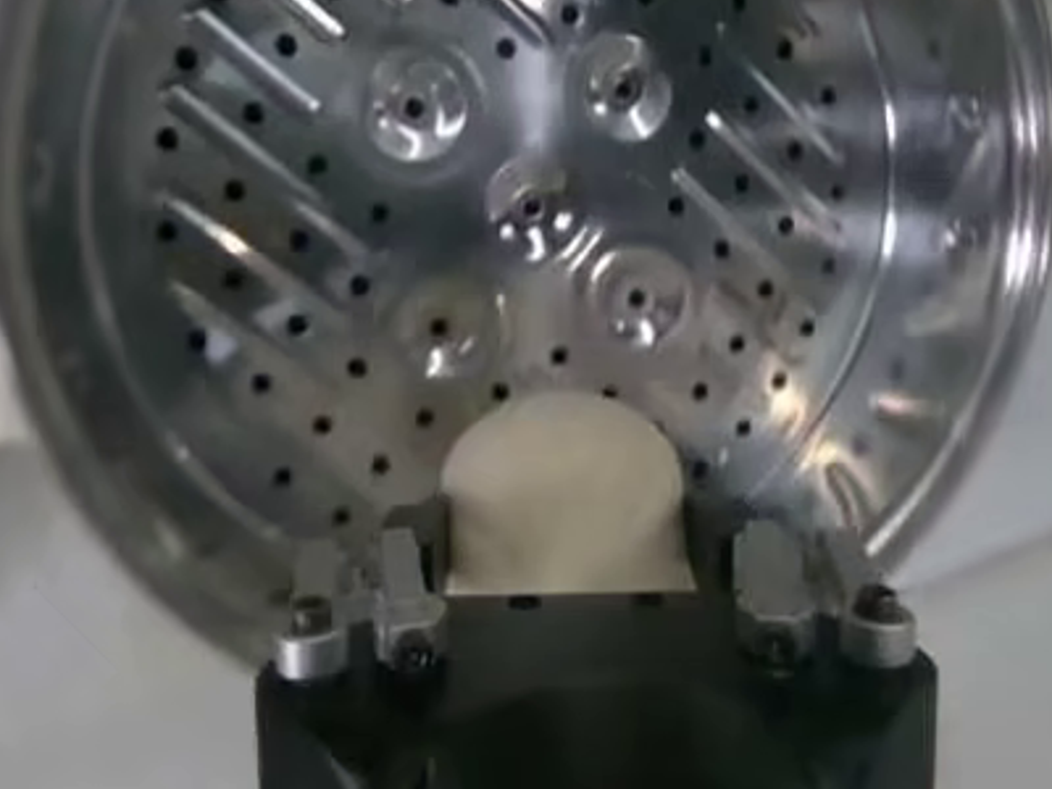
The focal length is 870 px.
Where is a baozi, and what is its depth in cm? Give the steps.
Position in the image: (561, 495)
Endpoints: (448, 496), (682, 490)
Size in the image = √((682 - 448)² + (496 - 490)²) = 234 px
Physical size ≈ 6.2 cm
Distance from the camera = focal length · physical size / size in the image = 870 · 6.2 / 234 = 23.1 cm
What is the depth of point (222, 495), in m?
0.29
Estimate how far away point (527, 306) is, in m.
0.30
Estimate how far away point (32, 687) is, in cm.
42.8
